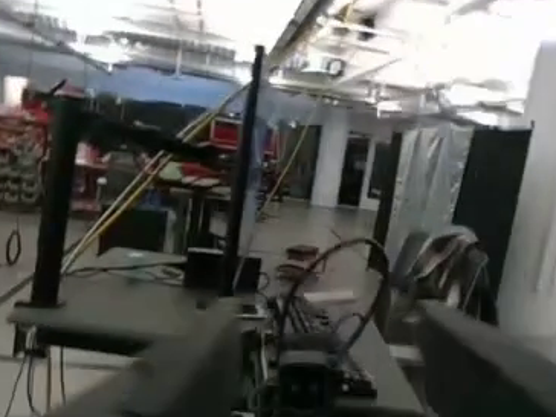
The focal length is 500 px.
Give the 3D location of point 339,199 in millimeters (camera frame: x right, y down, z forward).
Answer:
(593, -83, 4750)

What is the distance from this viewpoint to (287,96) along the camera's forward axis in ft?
14.98

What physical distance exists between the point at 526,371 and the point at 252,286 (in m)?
1.13

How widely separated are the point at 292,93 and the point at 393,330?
3117 mm

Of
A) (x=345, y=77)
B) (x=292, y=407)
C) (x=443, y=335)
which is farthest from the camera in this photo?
(x=345, y=77)

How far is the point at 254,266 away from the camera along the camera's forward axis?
1190 mm

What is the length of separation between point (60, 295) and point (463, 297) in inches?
51.98

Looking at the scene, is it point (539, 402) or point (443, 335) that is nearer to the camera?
point (539, 402)

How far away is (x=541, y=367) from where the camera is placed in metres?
0.07

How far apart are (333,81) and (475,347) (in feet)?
15.19

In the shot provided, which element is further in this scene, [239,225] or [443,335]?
[239,225]

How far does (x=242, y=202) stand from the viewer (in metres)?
0.90

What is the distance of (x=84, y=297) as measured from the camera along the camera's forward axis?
98.3cm

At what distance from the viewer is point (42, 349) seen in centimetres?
89.1

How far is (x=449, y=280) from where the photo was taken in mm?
1756

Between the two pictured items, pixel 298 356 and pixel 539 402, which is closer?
pixel 539 402

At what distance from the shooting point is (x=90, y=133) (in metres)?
0.89

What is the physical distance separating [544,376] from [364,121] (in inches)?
185.36

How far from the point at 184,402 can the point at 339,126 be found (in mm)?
4678

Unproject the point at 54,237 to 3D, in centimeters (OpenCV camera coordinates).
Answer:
(-40.1, 5.3, 88.7)

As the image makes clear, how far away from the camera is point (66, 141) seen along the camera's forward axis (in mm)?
865

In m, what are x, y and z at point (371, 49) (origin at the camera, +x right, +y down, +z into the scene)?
(0.832, -1.399, 4.429)

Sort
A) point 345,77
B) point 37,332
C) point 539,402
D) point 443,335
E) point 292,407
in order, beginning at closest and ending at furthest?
point 539,402 < point 443,335 < point 292,407 < point 37,332 < point 345,77
